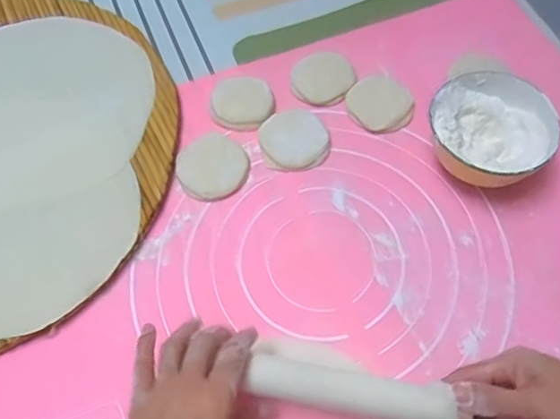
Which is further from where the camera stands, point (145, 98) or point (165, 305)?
point (145, 98)

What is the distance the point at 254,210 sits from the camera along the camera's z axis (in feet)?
1.730

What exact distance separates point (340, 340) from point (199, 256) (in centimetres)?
15.4

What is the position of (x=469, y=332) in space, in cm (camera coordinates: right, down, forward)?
(16.6, 10.8, 45.7)

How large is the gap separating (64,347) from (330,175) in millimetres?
290

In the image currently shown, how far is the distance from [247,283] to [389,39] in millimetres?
340

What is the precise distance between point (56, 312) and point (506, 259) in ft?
1.346

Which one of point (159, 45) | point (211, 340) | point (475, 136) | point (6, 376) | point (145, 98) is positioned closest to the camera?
point (211, 340)

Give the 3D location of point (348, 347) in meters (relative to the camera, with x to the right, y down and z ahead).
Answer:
(0.059, 0.120, 0.457)

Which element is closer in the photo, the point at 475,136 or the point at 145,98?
the point at 475,136

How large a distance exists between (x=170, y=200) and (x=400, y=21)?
1.134 ft

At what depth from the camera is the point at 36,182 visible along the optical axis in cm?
54.2

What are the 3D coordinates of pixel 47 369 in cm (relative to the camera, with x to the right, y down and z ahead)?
(-19.7, 13.6, 46.0)

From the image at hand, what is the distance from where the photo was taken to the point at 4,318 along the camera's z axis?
470mm

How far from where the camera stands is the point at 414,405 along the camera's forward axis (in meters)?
0.368

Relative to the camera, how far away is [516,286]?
18.70 inches

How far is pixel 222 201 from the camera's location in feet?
1.745

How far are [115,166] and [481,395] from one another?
394mm

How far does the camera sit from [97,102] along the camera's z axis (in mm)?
582

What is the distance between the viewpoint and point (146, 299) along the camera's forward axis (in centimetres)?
48.8

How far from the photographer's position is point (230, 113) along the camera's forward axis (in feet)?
1.875

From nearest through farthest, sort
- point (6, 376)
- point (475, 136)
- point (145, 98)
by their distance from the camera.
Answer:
point (6, 376)
point (475, 136)
point (145, 98)

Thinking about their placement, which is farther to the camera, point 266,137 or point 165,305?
point 266,137
